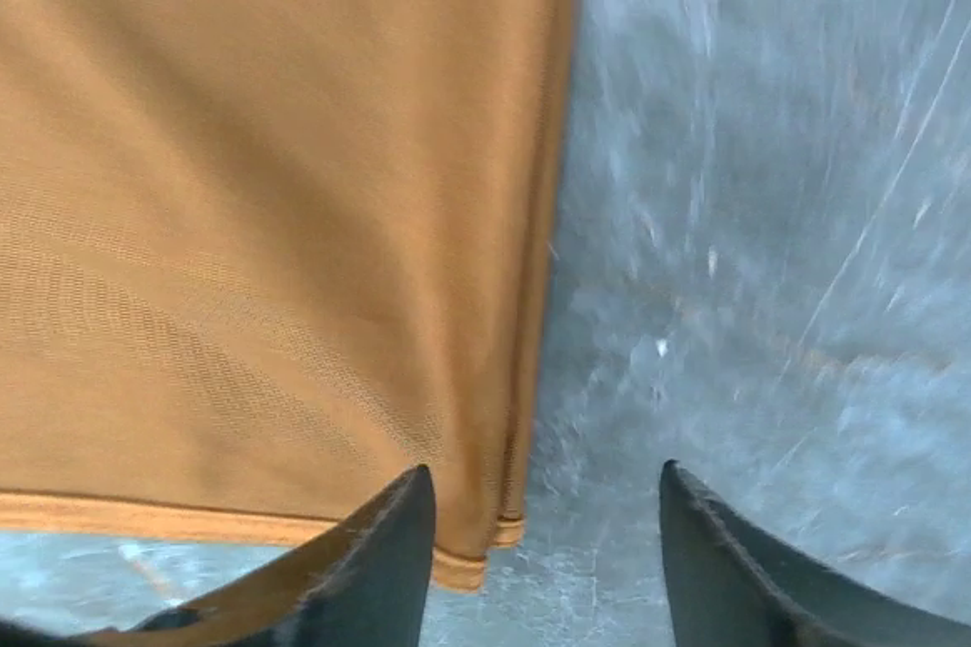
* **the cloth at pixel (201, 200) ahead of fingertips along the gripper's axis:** 4.7 cm
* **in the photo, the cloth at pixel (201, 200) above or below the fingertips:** Above
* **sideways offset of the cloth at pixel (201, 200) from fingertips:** Left: 7.3 cm
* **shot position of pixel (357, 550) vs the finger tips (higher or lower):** Lower
